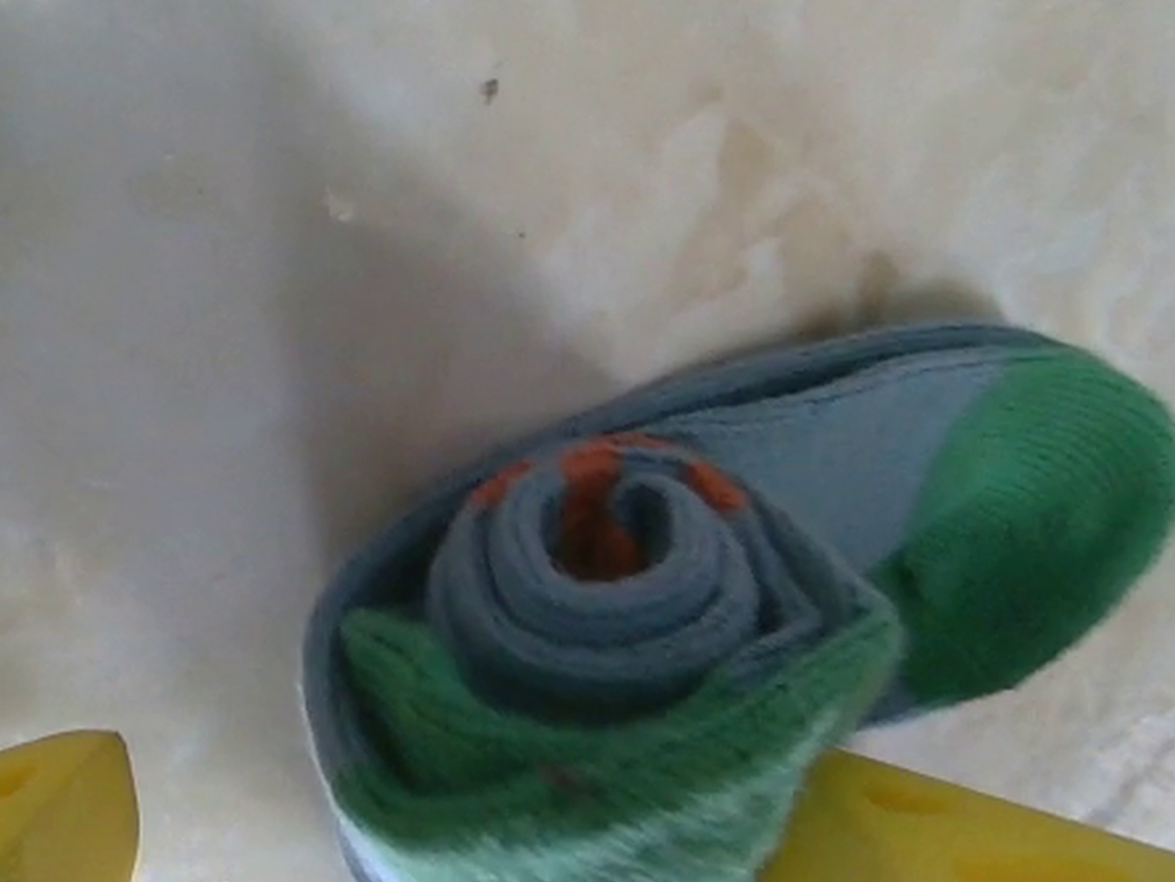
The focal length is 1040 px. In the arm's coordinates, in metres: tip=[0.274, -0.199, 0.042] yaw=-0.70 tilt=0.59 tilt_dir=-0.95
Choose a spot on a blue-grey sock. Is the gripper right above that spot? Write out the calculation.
Blue-grey sock: pixel (667, 670)
Where the gripper would land: (447, 792)
Error right in the picture ≈ 0.016 m
Error up in the picture ≈ 0.015 m
Picture right, in the arm's axes = (cos(yaw), sin(yaw)) = (cos(-0.70), sin(-0.70)) = (0.765, -0.644)
Picture up, in the arm's axes = (-sin(yaw), cos(yaw)) = (0.644, 0.765)
Move = error right × picture right + error up × picture up = 0.016 × (0.765, -0.644) + 0.015 × (0.644, 0.765) = (0.022, 0.001) m
New position = tip + move = (0.274, -0.199) + (0.022, 0.001) = (0.296, -0.198) m
Distance to move = √(0.022² + 0.001²) = 0.022 m
Lined up (within 0.02 m)? 0.022 ≥ 0.02, so no
